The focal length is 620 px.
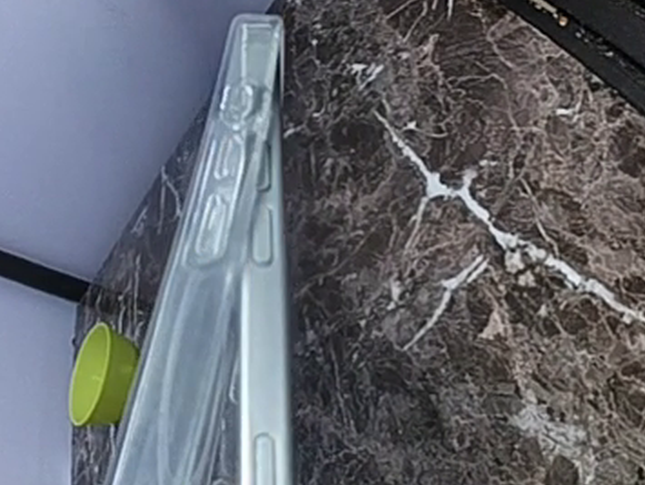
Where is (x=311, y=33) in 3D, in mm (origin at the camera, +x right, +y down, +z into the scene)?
(-8, -200, 577)

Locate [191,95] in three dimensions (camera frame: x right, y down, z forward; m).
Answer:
(-0.177, -0.201, 0.822)

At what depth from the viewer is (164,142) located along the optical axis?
86.1 centimetres

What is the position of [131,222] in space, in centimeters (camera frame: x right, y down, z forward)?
(-26.0, -2.7, 82.5)

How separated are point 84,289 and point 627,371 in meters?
0.913

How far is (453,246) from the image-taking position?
0.346 meters

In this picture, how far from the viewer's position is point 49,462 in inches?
29.06

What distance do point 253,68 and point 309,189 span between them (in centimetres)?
36.6

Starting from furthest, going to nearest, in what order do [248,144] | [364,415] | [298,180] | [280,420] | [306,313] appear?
[298,180], [306,313], [364,415], [248,144], [280,420]

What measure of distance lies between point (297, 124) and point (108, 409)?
1.102 ft

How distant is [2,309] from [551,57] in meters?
0.848

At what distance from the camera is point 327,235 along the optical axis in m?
0.444

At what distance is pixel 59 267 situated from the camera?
0.967 metres

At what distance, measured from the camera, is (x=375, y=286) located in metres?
0.387

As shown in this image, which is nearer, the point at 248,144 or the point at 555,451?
the point at 248,144

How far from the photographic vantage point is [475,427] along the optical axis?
29.1 centimetres

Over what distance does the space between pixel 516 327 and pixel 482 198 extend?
0.261 feet

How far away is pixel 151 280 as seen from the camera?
2.257 ft

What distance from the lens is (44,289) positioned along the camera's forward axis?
949 millimetres

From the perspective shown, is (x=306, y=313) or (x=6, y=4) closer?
(x=306, y=313)

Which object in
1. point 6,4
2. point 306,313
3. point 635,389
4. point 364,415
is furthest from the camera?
point 6,4

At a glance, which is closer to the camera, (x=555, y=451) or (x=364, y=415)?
(x=555, y=451)
